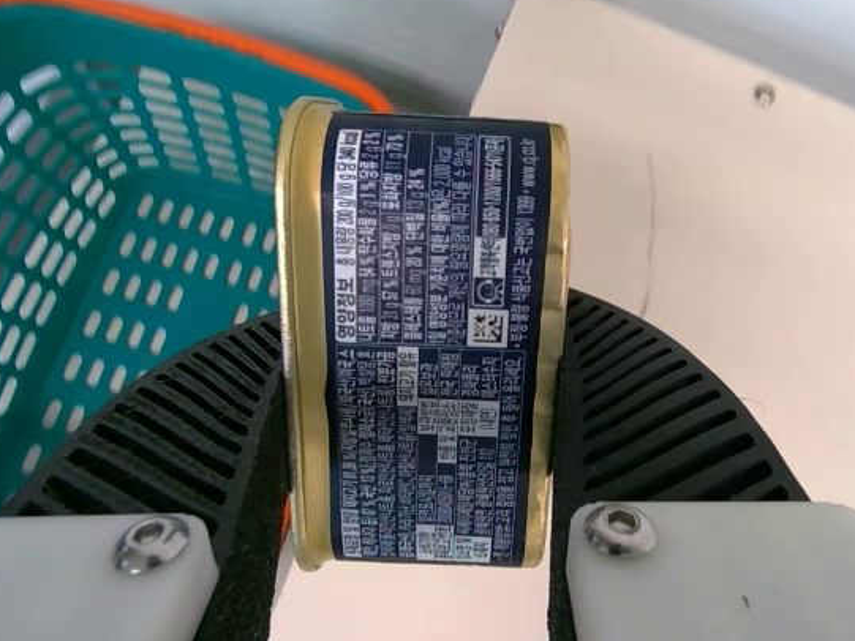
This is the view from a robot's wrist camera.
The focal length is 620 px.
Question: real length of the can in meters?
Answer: 0.081

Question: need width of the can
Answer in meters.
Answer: 0.047

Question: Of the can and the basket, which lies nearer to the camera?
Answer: can

